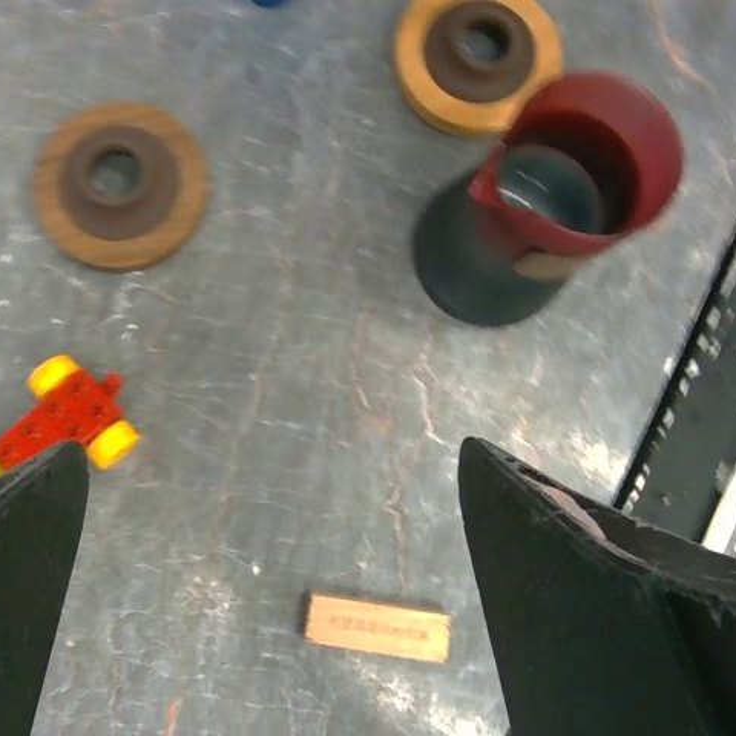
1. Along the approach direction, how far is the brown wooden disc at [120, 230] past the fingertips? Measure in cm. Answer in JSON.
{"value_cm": 21.6}
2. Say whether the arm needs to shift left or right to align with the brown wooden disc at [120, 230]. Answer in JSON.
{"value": "left"}
